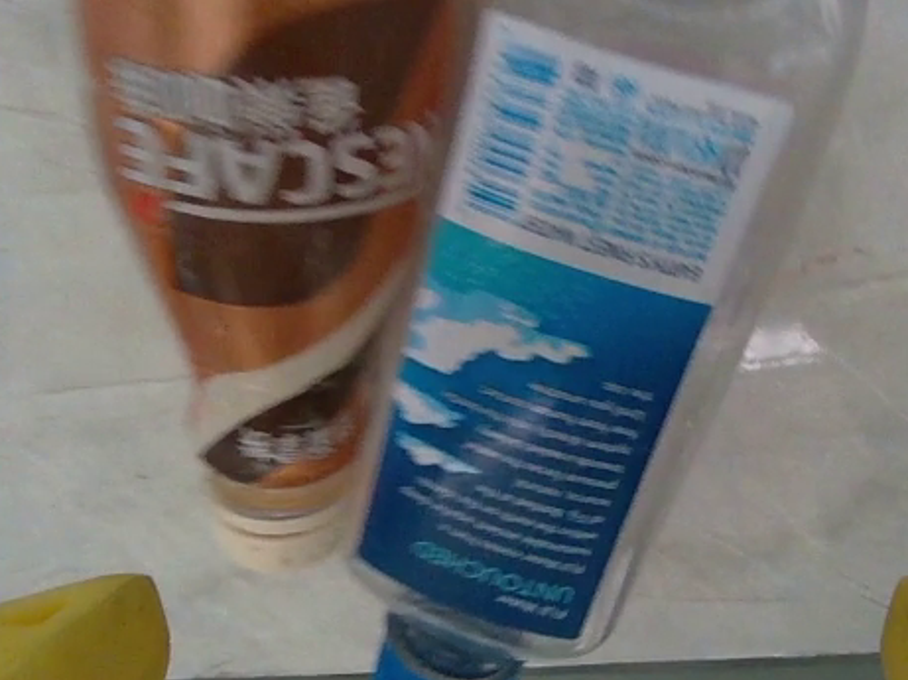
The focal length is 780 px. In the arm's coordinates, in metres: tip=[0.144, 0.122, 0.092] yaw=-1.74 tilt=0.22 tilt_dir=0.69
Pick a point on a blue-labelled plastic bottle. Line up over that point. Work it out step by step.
Blue-labelled plastic bottle: at (660, 68)
Where the gripper would land: (550, 508)
Error right in the image ≈ 0.014 m
Error up in the image ≈ 0.062 m
Image right, in the arm's axes = (cos(yaw), sin(yaw)) = (cos(-1.74), sin(-1.74)) = (-0.168, -0.986)
Image up, in the arm's axes = (-sin(yaw), cos(yaw)) = (0.986, -0.168)
Move = error right × image right + error up × image up = 0.014 × (-0.168, -0.986) + 0.062 × (0.986, -0.168) = (0.059, -0.024) m
New position = tip + move = (0.144, 0.122) + (0.059, -0.024) = (0.203, 0.098) m
Distance to move = √(0.059² + (-0.024)²) = 0.064 m
Lined up before moving (within 0.02 m)? 0.064 ≥ 0.02, so no
